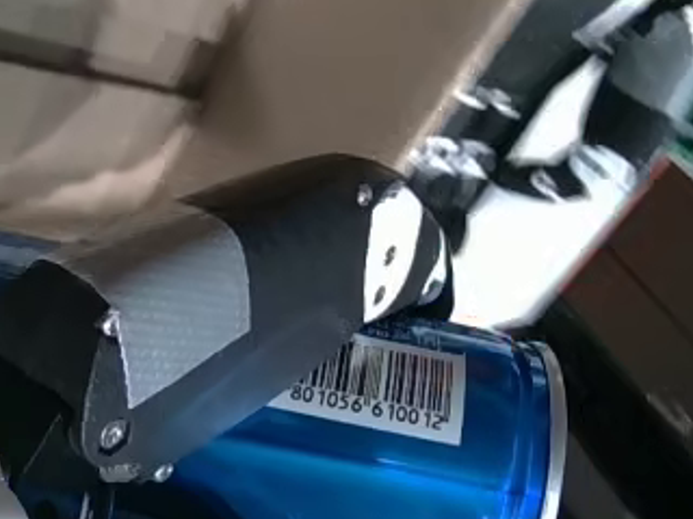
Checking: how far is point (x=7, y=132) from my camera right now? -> about 10.1 inches
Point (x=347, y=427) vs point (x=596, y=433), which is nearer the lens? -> point (x=347, y=427)
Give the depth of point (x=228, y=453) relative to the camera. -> about 4.8 inches
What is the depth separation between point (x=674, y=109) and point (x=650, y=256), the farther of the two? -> about 78.0 inches
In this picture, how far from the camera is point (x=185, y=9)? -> about 10.3 inches
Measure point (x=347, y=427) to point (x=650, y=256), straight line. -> about 89.8 inches
